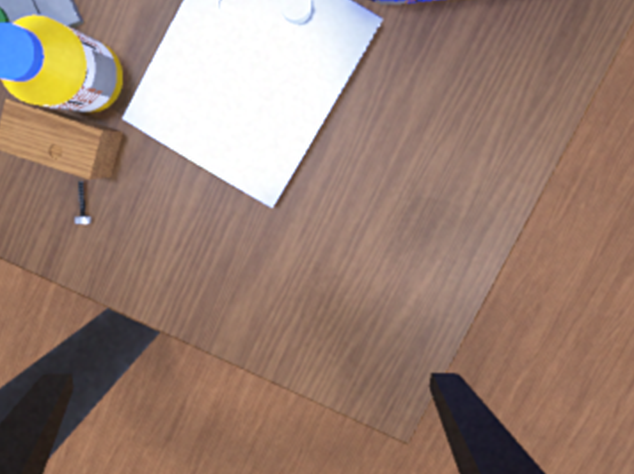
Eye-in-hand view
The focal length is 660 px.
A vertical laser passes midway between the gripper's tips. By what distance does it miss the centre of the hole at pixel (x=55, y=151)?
0.173 m
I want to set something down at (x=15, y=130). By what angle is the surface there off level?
0°
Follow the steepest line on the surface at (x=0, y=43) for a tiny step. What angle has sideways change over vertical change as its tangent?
90°
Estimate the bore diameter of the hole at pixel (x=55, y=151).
0.010 m
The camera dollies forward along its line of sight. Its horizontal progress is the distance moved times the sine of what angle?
8°
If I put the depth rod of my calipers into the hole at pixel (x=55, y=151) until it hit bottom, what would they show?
0.003 m
